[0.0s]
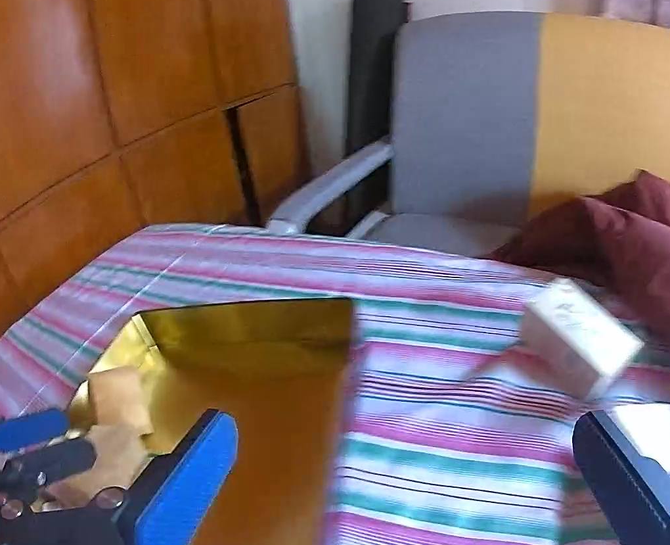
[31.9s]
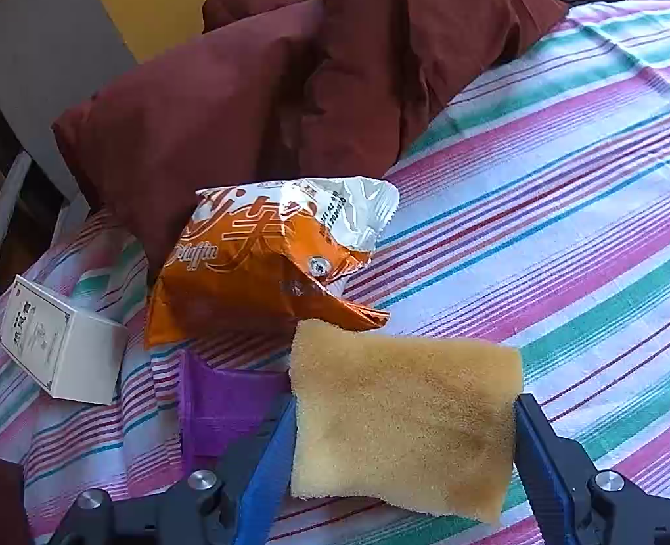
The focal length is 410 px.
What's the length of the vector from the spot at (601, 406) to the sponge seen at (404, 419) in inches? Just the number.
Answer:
3.8
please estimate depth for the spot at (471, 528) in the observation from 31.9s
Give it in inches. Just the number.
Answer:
5.1
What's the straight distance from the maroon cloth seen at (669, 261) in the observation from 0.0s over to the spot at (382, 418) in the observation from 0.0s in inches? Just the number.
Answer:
12.4
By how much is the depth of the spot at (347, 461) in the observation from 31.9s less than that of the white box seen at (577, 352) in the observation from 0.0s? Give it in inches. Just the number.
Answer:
6.7
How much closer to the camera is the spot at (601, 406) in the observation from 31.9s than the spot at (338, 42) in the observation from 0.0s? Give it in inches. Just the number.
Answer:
38.6
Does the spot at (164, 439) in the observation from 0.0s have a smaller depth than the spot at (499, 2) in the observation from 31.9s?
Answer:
No.
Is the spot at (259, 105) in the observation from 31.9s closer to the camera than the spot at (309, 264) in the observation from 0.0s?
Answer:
Yes.
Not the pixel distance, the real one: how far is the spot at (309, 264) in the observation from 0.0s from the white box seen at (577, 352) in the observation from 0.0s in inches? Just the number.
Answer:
14.2
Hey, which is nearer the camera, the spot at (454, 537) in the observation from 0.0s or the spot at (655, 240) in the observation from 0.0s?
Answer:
spot at (454, 537) in the observation from 0.0s
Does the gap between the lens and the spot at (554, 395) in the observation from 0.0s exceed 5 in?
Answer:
Yes.
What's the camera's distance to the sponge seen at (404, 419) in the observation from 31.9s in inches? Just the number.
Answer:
4.3
